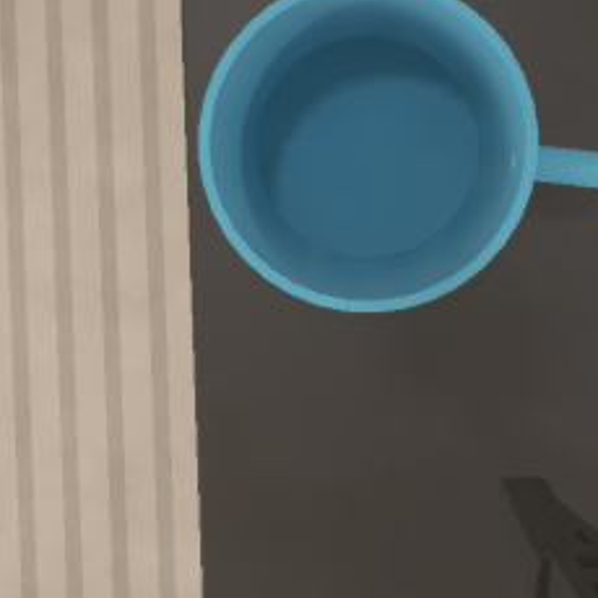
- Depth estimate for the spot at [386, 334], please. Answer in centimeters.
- approximately 35.0 centimeters
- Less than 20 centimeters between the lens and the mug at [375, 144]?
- no
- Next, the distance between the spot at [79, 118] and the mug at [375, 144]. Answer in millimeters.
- approximately 768 millimeters
